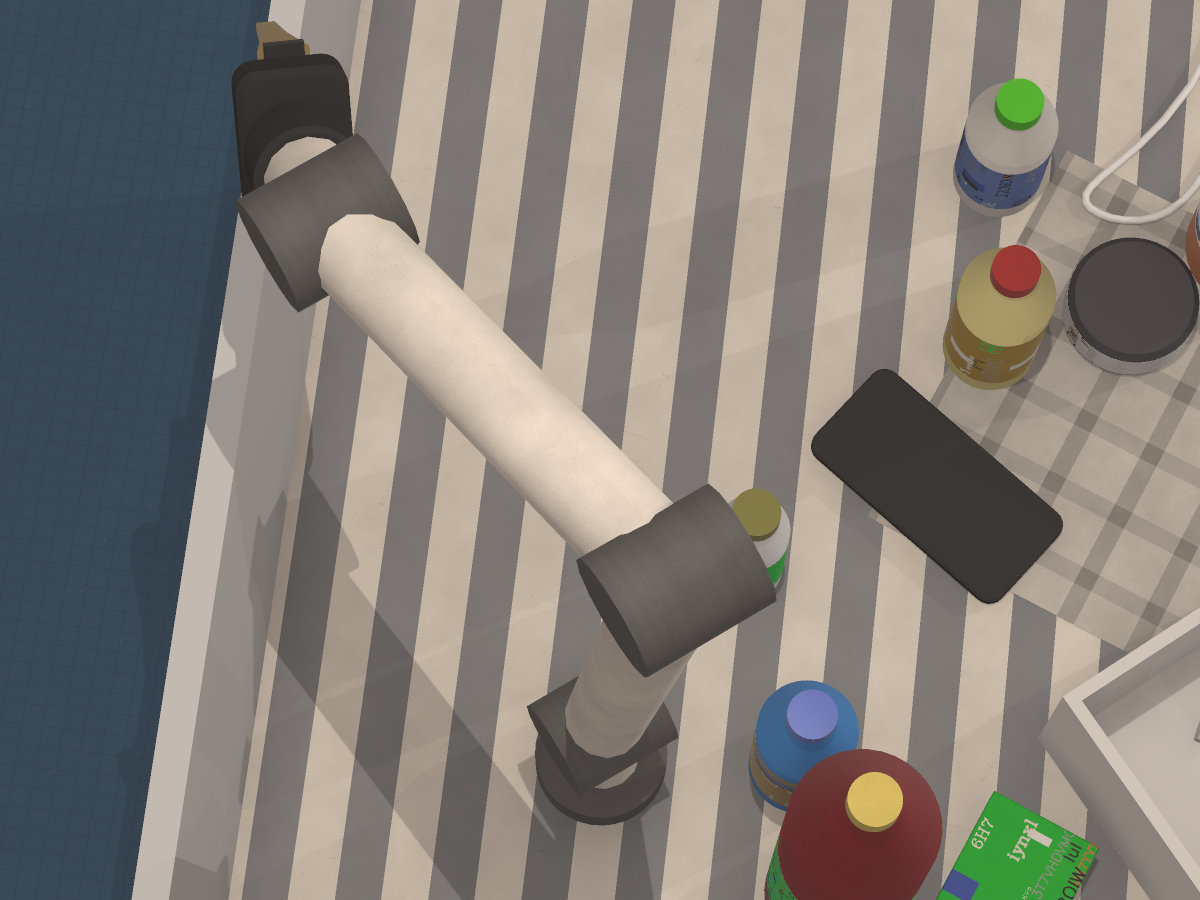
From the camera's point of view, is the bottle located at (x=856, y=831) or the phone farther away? The phone
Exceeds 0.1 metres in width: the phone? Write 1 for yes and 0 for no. 0
